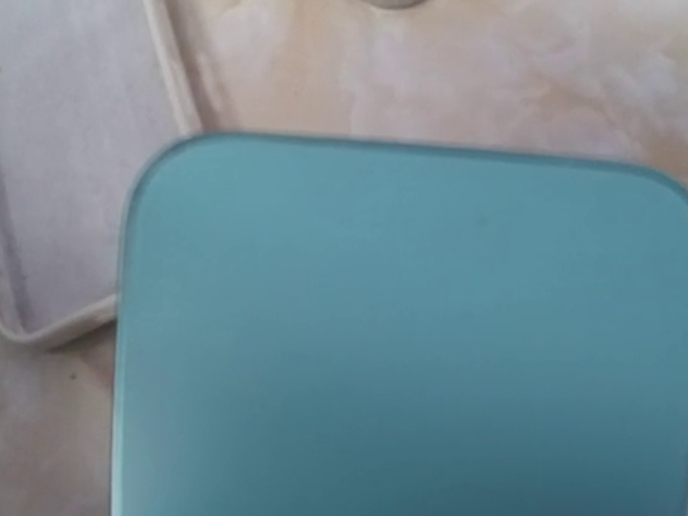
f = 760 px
Question: Where along the depth axis is the spot at (26, 235), counting from the camera, in centimeters? Digits only.
Answer: 22.3

Question: In this picture, how far from the camera is the spot at (93, 93), in centimeters? Digits only.
Answer: 22.6

Question: Report the depth value at the spot at (168, 287). Report lengths in centimeters. Digits only.
Answer: 8.6

Question: is the camera less than 3.4 cm away from the spot at (500, 304)
Answer: No

Question: What distance separates the spot at (148, 94) from the camera, in centimeters? Digits only.
Answer: 22.1

Question: Find the distance between the spot at (205, 106) and the camera. Report lengths in centimeters. Digits only.
Answer: 21.5

Question: Depth estimate for the spot at (157, 292), please. Report lengths in centimeters. Digits only.
Answer: 8.6

